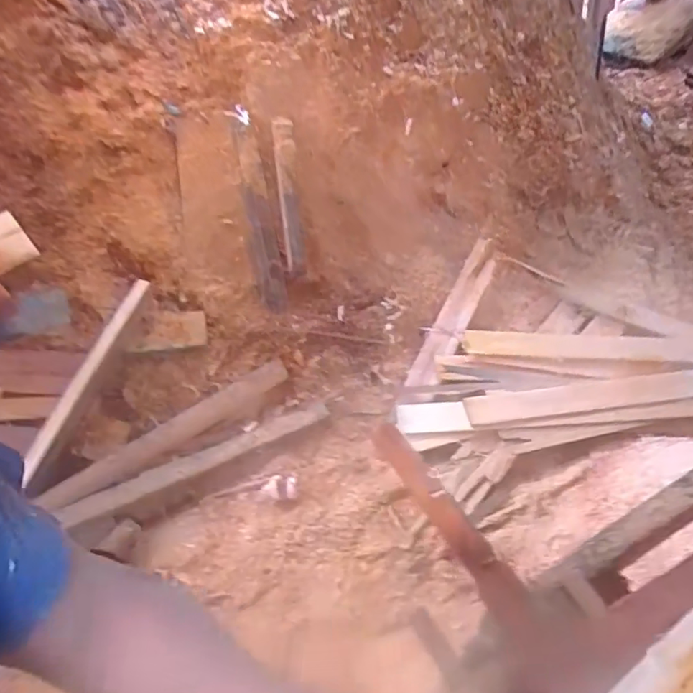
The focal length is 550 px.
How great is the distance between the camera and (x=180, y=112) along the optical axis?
188.4 cm

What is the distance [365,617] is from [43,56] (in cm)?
204.1

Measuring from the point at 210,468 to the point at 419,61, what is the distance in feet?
5.04

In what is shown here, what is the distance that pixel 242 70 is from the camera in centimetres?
189.3

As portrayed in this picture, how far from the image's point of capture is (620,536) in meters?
0.90

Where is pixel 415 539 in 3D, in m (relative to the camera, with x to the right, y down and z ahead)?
(0.173, 0.483, 1.391)

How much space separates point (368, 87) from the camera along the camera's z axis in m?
1.85

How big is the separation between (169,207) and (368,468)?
1.06 metres

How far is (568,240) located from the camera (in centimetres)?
200.5

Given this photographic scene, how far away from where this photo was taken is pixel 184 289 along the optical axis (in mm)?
1779

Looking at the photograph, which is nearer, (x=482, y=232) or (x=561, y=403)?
(x=561, y=403)

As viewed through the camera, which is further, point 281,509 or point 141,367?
point 141,367

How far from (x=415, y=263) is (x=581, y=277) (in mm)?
629

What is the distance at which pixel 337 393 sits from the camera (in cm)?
169.3

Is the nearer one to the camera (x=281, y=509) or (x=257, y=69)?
(x=281, y=509)

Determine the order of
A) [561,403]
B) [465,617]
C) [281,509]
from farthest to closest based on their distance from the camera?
[561,403]
[281,509]
[465,617]

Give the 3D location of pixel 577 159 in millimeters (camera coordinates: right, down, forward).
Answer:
(888, -720, 2060)

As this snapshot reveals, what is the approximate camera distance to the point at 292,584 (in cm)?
136.3

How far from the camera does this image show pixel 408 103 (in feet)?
6.20

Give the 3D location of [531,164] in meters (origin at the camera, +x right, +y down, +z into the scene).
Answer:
(0.696, -0.684, 2.020)

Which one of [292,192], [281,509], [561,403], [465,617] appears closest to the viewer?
[465,617]

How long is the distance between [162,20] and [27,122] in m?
0.60

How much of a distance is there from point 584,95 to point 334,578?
6.357ft
